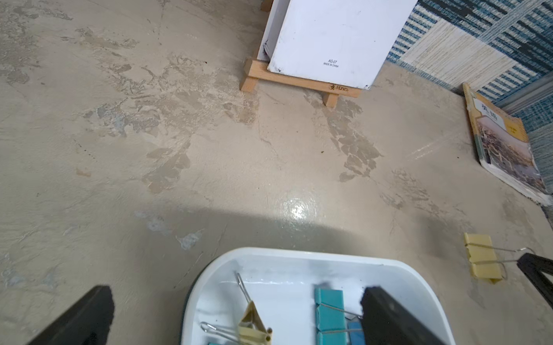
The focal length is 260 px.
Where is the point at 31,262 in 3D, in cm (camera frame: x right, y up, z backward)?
(-19.7, -6.8, -18.9)

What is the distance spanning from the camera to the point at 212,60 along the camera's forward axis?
1.212 ft

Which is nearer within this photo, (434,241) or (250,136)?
(250,136)

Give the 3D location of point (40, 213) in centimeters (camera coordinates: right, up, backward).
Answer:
(-20.5, -3.4, -20.2)

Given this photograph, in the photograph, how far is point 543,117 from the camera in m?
0.735

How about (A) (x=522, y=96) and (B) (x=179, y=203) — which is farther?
(A) (x=522, y=96)

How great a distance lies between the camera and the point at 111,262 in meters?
0.217

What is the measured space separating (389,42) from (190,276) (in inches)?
14.16

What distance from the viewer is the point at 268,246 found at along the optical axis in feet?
0.983

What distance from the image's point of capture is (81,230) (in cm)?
21.4

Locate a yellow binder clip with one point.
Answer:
(482,257)

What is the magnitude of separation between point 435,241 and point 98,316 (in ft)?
1.529

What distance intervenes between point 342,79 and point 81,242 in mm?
352

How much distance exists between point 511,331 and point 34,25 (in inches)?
28.81

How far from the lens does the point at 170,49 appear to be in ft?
1.114

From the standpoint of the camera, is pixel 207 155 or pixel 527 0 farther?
pixel 527 0

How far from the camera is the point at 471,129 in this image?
669mm

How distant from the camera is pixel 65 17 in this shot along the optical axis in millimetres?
281
